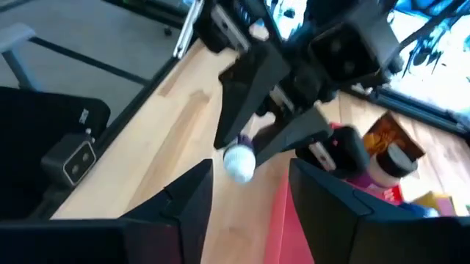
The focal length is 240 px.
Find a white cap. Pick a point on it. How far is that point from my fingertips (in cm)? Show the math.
Where the fingertips would meet: at (257, 171), depth ≈ 10.9 cm
White cap: at (239, 157), depth ≈ 12.2 cm
Forward = object depth - fingertip depth = 12.2 - 10.9 = 1.3 cm
Right of the fingertips ≈ -0.8 cm
Down from the fingertips ≈ -0.5 cm
Straight-line distance = sqrt(forward^2 + right^2 + down^2) = sqrt(1.3^2 + (-0.8)^2 + (-0.5)^2) = 1.6 cm
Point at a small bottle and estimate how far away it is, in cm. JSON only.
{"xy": [391, 166], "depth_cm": 31.1}
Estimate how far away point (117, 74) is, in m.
1.608
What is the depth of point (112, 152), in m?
0.336
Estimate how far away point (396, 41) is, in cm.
16.4
